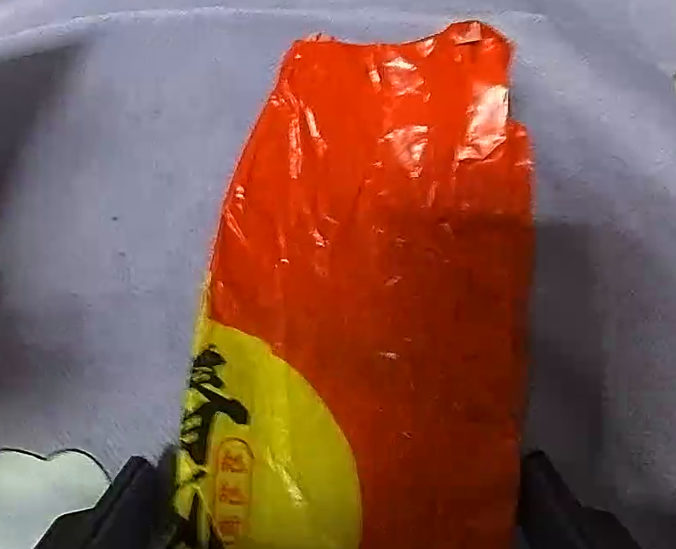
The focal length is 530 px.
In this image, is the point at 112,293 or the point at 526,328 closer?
the point at 526,328

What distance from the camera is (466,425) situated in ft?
0.35

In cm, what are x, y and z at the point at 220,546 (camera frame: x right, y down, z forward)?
(-2.5, 5.7, 9.7)

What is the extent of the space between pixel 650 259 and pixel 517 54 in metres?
0.08

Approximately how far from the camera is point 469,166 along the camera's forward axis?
0.417 ft

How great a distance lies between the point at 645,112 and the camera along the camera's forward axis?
0.15m

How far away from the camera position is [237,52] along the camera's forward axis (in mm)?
170

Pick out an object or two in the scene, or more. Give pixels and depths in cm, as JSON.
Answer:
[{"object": "flattened red plastic wrapper", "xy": [386, 374], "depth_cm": 11.1}]

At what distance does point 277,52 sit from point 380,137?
6.4 cm

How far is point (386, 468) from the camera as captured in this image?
0.10 meters

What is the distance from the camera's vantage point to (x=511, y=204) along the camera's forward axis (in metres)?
0.12

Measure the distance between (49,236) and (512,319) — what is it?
0.13 meters

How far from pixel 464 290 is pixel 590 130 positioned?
0.253 feet

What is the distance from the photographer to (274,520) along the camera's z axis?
99mm

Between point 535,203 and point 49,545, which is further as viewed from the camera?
point 535,203

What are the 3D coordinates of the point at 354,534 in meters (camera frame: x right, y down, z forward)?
(0.003, 0.053, 0.098)

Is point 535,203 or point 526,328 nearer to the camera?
point 526,328

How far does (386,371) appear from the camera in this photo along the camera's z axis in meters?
0.11
